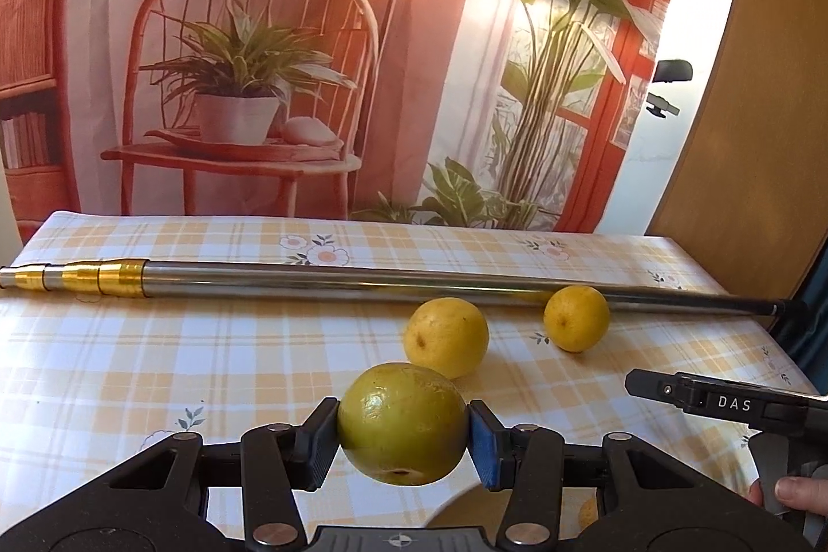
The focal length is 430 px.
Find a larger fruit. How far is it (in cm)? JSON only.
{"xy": [403, 424], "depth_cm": 11.7}
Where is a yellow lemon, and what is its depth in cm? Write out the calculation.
Position in the image: (445, 336)
Edge pixels: (410, 319), (485, 351)
Apparent span = sqrt((485 - 410)**2 + (351 - 319)**2) = 82 px
Real span ~ 5.4 cm
Depth = focal length * real span / apparent span = 430 * 5.4 / 82 = 28.3 cm
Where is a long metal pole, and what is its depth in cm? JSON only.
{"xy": [133, 279], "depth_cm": 28.2}
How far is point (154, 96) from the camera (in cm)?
55.2
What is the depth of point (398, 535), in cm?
6.1
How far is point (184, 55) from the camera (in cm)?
52.0
